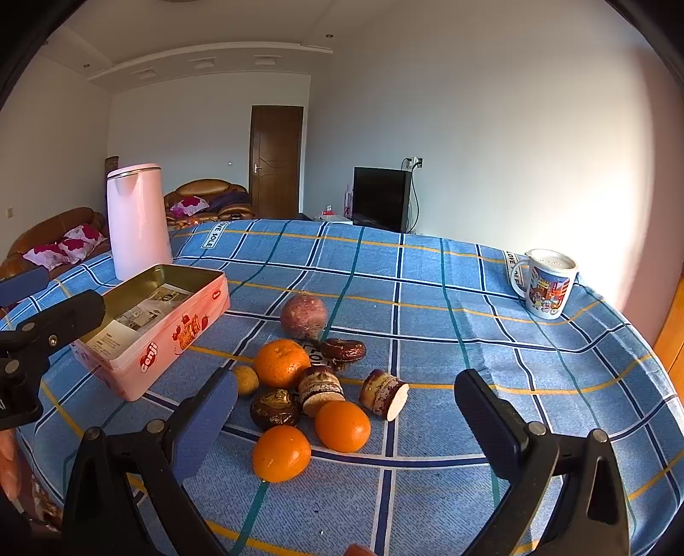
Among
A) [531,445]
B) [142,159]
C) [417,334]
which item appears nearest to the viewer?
[531,445]

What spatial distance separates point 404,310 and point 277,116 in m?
4.52

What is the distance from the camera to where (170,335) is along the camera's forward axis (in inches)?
8.57

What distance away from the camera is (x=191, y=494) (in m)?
0.11

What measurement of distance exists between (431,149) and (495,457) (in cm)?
181.0

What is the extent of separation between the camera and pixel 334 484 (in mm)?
137

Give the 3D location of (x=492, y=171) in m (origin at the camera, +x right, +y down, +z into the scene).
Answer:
(0.768, -0.641, 1.105)

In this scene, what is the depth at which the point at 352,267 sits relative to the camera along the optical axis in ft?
1.47

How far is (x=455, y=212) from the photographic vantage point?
55.77 inches

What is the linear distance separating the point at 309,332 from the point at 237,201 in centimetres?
359.7

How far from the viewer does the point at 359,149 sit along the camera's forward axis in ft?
7.63

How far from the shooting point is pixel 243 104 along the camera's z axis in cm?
317.7

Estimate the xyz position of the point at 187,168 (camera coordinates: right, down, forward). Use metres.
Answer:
(-2.490, -1.981, 3.237)

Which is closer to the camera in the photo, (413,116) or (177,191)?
(413,116)

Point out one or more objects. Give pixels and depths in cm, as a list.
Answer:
- table (535, 351): 26.5 cm
- open tin (158, 329): 20.0 cm
- fruits (283, 363): 20.1 cm

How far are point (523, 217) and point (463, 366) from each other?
3.773ft

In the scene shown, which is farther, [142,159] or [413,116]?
[142,159]

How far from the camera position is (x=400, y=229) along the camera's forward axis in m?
1.67
